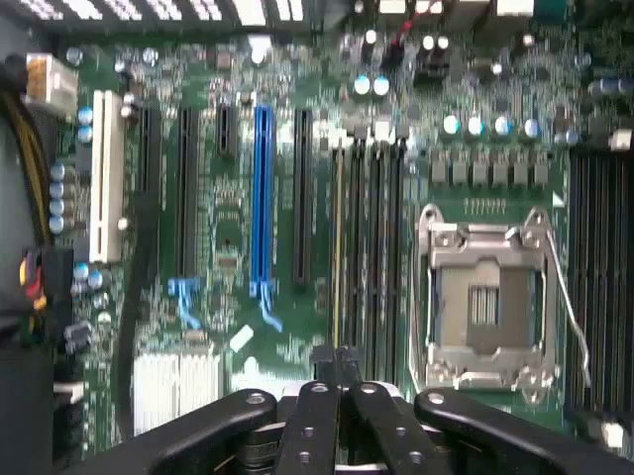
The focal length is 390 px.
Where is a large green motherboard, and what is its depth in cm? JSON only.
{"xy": [470, 145], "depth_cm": 20.3}
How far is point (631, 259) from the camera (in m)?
0.199
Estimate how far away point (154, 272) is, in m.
0.208
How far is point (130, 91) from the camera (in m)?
0.207
